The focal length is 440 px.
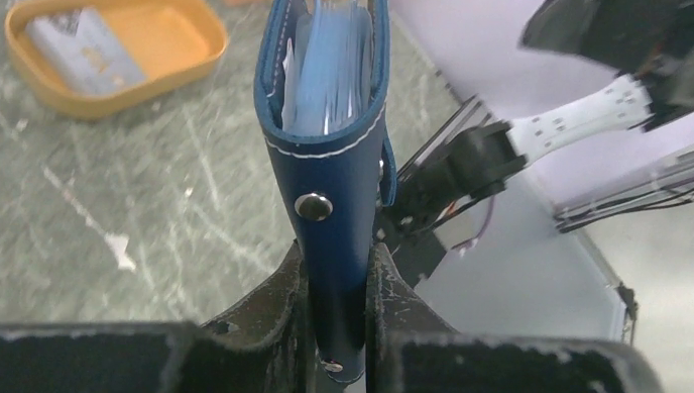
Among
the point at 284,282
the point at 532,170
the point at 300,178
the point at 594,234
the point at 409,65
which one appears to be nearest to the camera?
the point at 300,178

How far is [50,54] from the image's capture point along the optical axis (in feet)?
1.258

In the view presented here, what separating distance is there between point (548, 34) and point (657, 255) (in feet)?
3.165

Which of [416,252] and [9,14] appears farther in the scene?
[416,252]

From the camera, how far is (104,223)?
37.9cm

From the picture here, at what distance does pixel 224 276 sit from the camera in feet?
1.383

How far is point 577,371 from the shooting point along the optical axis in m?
0.031

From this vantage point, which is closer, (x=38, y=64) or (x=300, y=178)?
(x=300, y=178)

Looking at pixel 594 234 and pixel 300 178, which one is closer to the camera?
pixel 300 178

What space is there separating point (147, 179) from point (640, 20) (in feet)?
1.318

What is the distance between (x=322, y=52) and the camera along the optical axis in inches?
3.54

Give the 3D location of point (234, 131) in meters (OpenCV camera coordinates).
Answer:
(-0.124, -0.072, 0.488)

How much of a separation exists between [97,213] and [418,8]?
2.138ft

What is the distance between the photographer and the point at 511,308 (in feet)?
2.145

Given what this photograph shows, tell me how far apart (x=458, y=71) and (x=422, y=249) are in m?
0.402

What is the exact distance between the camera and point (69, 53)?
1.272 feet

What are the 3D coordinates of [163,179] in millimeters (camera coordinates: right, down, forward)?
(-174, -16, 423)

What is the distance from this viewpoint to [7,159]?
1.168 feet

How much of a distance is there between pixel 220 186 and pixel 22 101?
0.584 ft

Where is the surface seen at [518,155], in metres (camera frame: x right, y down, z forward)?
(0.210, -0.051, 0.521)

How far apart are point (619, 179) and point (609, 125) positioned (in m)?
0.307

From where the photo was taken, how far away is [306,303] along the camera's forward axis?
8.9 centimetres

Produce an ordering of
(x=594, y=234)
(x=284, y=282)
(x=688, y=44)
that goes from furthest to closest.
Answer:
(x=594, y=234) > (x=688, y=44) > (x=284, y=282)
